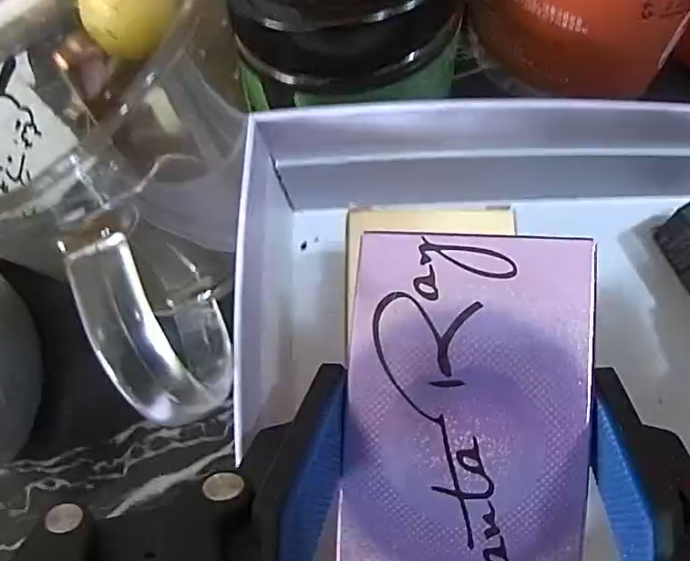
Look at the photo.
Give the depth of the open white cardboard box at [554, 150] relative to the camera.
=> 14.9 cm
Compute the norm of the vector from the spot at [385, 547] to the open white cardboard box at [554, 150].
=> 11.5 cm
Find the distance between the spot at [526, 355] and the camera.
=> 10.3 cm
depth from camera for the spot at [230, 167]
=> 13.1 cm
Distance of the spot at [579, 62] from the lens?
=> 15.9 cm
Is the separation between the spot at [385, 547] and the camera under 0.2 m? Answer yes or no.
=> yes
